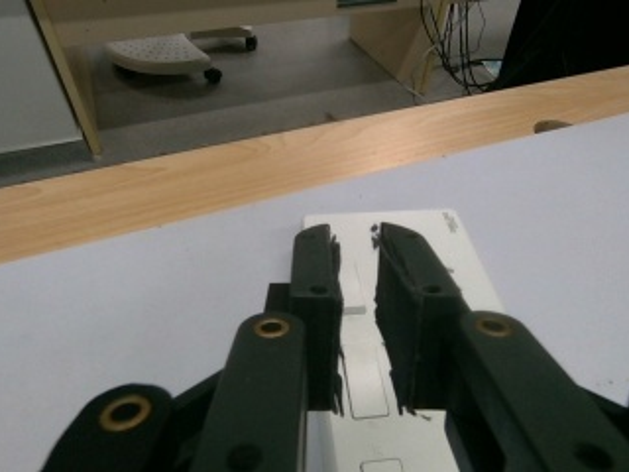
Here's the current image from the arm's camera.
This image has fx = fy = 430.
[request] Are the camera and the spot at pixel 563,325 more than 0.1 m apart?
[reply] yes
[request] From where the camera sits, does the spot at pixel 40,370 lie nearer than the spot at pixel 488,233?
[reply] yes
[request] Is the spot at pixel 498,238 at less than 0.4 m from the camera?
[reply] yes
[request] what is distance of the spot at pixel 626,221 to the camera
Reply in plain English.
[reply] The scene depth at the spot at pixel 626,221 is 0.273 m.
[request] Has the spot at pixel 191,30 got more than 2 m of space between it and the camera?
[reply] no
